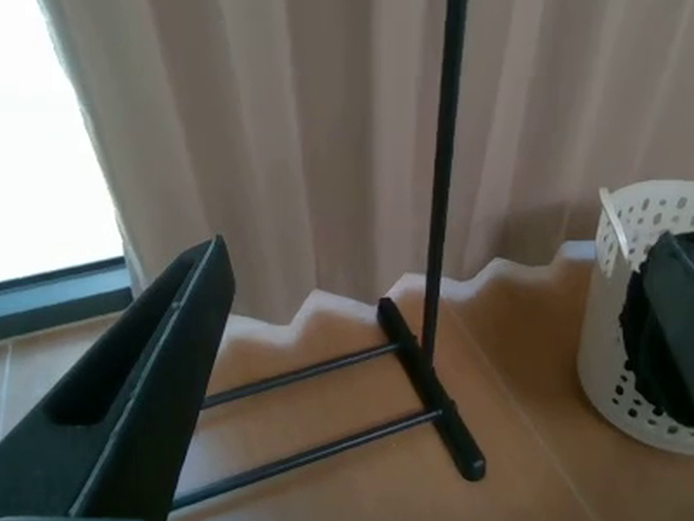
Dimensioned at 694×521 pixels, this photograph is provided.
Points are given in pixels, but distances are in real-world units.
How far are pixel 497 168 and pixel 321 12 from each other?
43.0 centimetres

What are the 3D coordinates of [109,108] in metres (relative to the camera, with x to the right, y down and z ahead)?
(-0.314, -0.203, 0.794)

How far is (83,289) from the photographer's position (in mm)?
1151

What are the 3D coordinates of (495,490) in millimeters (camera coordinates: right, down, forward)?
(233, 361, 860)

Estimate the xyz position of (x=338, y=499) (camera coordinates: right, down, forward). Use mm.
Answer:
(-13, 368, 866)

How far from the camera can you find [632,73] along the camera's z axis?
100.6cm

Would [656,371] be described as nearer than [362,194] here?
Yes

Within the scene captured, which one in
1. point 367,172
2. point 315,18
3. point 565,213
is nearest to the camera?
point 315,18

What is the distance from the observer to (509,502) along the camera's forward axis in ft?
2.768

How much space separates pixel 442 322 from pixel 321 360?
25.8 centimetres

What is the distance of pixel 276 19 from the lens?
0.802 metres

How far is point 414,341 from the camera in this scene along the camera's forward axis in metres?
1.058

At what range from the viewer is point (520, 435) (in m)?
0.935

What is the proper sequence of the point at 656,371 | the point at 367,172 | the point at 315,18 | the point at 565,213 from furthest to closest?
1. the point at 565,213
2. the point at 367,172
3. the point at 315,18
4. the point at 656,371

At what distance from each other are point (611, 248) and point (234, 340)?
2.318 ft

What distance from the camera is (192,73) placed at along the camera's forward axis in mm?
797

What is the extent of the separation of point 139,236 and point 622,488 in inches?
33.40

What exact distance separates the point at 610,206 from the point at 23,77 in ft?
3.038

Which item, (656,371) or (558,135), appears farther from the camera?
(558,135)

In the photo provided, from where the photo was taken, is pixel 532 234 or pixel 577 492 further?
pixel 532 234

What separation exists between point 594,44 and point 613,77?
4.08 inches

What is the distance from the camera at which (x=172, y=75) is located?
809 mm

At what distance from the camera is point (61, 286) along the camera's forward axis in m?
1.161
